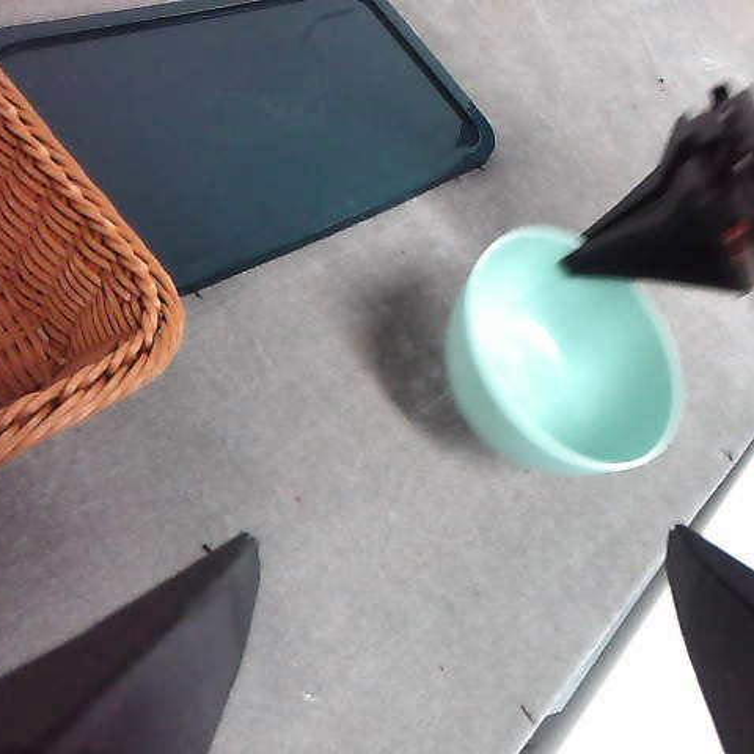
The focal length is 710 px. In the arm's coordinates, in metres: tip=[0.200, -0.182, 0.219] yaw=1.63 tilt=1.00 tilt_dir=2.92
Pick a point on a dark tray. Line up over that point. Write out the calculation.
Dark tray: at (252, 126)
Spot straight below the gripper: (270, 717)
Gap right in the image ≈ -0.057 m
Gap up in the image ≈ 0.295 m
Image right, in the arm's axes = (cos(yaw), sin(yaw)) = (cos(1.63), sin(1.63)) = (-0.059, 0.998)
Image up, in the arm's axes = (-sin(yaw), cos(yaw)) = (-0.998, -0.059)
Move = gap right × image right + gap up × image up = -0.057 × (-0.059, 0.998) + 0.295 × (-0.998, -0.059) = (-0.291, -0.074) m
Goal = tip + move = (0.200, -0.182) + (-0.291, -0.074) = (-0.091, -0.256) m
Distance to move = √((-0.291)² + (-0.074)²) = 0.300 m
Lined up before moving (within 0.02 m)? 0.300 ≥ 0.02, so no
